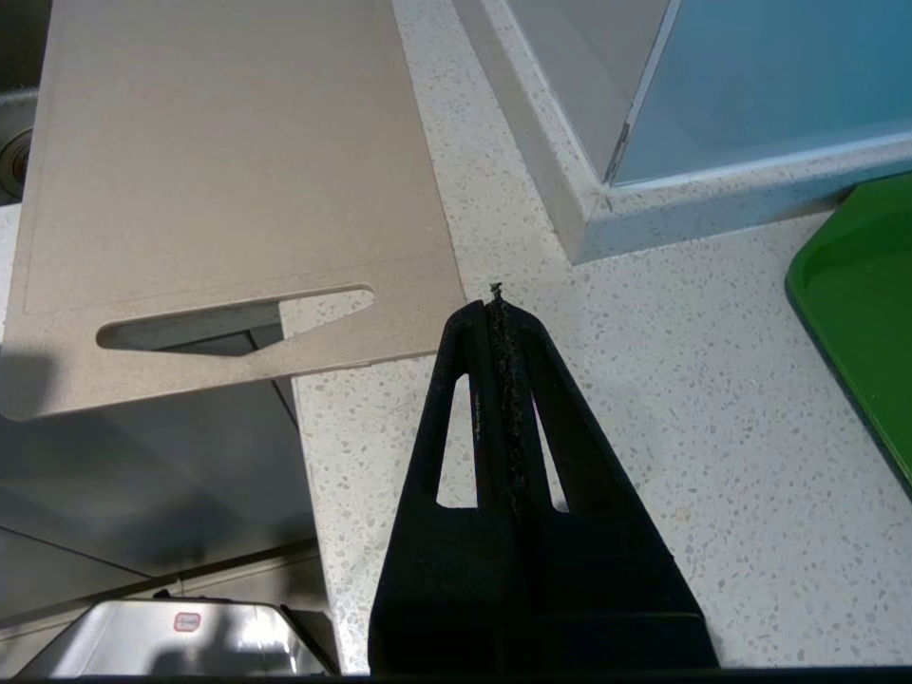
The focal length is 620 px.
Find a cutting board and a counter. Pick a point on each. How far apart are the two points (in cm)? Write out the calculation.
Cutting board: at (223, 161), depth ≈ 39.7 cm
Counter: at (678, 399), depth ≈ 33.1 cm
Offset in the image plane ≈ 30.7 cm
Depth offset = 39.7 - 33.1 = 6.6 cm
Total distance = √(offset in the image plane² + depth offset²) = √(30.7² + 6.6²) = 31.4 cm
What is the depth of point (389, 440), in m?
0.318
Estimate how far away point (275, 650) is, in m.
0.828
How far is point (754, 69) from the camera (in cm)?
28.6
